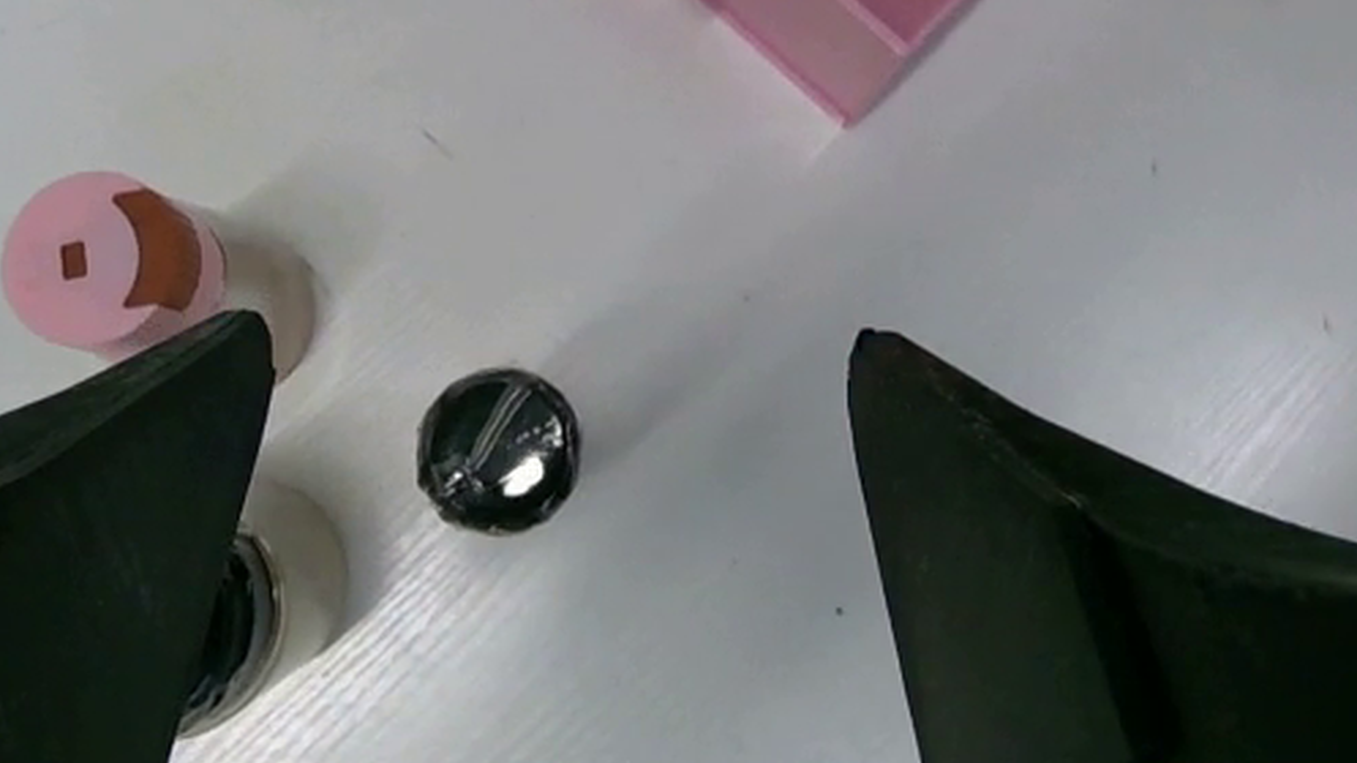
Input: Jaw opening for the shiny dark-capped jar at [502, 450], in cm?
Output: 4.0
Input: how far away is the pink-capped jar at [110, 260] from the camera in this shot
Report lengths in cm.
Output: 27.2
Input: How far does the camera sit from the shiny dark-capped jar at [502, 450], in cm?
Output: 26.3
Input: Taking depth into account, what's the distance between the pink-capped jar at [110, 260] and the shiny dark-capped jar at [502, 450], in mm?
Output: 112
